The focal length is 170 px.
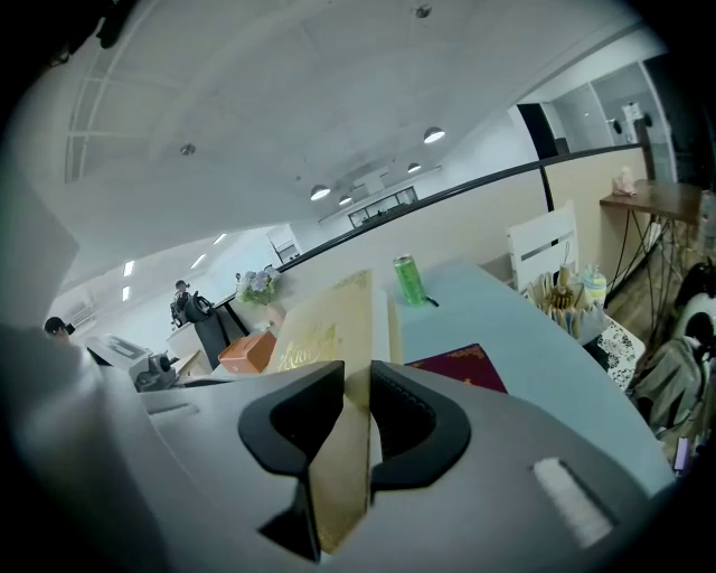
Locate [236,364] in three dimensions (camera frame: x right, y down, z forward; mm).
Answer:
(-438, 304, 484)

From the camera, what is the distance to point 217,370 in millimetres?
602

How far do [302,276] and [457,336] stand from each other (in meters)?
0.650

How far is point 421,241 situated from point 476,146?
16.569 ft

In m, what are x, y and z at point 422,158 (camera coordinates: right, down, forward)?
(2.285, -4.399, 5.164)

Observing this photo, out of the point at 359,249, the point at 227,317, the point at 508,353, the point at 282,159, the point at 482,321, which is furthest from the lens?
the point at 282,159

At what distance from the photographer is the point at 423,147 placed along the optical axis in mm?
4708

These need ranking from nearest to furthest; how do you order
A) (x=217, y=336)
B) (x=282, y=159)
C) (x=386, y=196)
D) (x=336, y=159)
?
1. (x=217, y=336)
2. (x=282, y=159)
3. (x=336, y=159)
4. (x=386, y=196)

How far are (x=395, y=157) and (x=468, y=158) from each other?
8.279 feet

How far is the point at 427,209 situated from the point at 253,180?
4.537 metres

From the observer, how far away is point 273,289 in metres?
0.706

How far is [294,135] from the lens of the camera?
9.043 ft

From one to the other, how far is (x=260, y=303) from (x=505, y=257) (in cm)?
122.4

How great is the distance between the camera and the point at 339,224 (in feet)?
24.210

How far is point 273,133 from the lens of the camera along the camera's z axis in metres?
2.416

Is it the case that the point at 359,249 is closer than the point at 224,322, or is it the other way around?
the point at 359,249

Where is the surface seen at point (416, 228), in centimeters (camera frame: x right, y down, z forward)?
(22.0, -19.3, 61.6)

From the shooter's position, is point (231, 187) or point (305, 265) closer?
point (305, 265)

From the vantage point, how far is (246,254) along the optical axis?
5231 mm

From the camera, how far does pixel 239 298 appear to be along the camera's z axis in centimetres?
67.4

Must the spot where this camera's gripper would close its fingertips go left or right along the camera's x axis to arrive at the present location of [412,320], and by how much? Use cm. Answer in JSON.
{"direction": "right", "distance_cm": 14.4}

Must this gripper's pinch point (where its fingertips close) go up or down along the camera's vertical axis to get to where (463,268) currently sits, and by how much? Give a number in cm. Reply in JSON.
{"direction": "up", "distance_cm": 9.1}

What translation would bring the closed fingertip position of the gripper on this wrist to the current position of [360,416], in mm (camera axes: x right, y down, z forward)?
(8, 35, -17)

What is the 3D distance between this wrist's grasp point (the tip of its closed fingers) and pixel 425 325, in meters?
0.327

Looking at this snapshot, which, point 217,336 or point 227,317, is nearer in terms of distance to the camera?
point 217,336

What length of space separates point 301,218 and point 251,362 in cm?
585.9

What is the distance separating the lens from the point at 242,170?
2.948 metres
